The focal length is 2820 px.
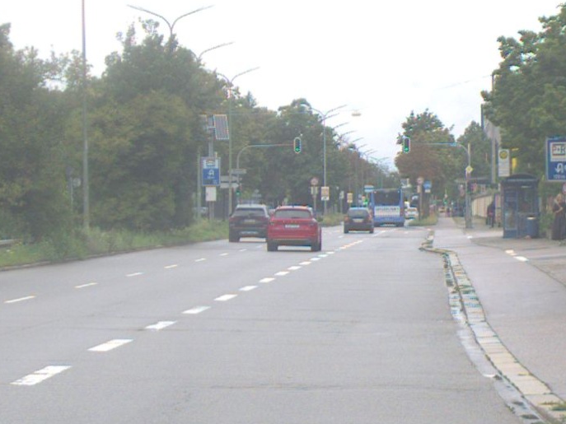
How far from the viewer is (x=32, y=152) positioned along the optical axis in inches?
2916

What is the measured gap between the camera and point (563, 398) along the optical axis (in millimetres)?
25693

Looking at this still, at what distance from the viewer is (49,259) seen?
2841 inches

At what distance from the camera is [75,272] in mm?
74545

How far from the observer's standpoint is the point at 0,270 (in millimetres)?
64700
